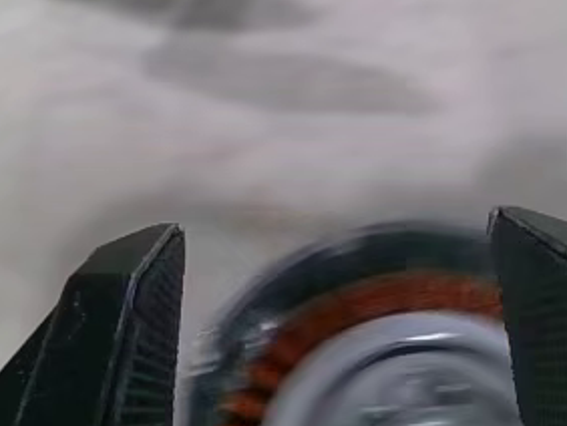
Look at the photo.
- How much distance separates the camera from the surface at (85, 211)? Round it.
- 19 centimeters
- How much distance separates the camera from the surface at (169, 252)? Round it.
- 10 centimeters
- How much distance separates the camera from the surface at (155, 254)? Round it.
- 9 centimeters
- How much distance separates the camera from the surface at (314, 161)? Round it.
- 20 centimeters
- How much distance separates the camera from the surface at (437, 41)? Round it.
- 22 centimeters
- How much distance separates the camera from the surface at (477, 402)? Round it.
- 14 centimeters
